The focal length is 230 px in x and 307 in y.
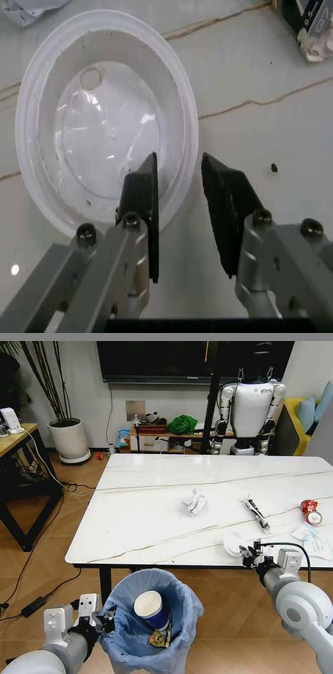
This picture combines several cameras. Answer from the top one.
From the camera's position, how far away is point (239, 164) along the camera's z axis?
0.142m

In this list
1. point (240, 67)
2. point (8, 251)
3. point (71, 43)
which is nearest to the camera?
point (8, 251)

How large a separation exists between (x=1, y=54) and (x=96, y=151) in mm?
161

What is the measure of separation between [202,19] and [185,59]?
2.06 inches

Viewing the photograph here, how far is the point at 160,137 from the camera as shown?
0.164 m

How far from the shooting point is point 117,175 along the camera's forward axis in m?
0.156

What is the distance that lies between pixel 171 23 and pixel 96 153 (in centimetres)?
13.4

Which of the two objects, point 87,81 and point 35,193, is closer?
point 35,193

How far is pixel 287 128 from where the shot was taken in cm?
15.3

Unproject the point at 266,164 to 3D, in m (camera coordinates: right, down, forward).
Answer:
(0.062, -0.001, 0.141)

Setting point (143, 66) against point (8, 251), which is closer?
point (8, 251)

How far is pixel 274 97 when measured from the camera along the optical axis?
0.167 metres

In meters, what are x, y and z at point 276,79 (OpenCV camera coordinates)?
(0.085, -0.050, 0.175)

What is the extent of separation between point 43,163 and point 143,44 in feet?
0.303

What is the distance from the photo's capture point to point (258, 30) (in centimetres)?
20.8

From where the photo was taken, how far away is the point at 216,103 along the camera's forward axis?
0.551ft

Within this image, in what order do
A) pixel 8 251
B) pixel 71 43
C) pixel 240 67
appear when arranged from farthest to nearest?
1. pixel 240 67
2. pixel 71 43
3. pixel 8 251

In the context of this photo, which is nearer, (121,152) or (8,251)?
(8,251)

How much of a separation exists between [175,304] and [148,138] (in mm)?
88

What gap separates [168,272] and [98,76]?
0.386ft

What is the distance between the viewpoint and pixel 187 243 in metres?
0.123

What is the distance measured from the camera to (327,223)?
0.121 metres

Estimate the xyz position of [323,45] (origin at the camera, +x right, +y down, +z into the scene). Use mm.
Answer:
(125, -72, 182)
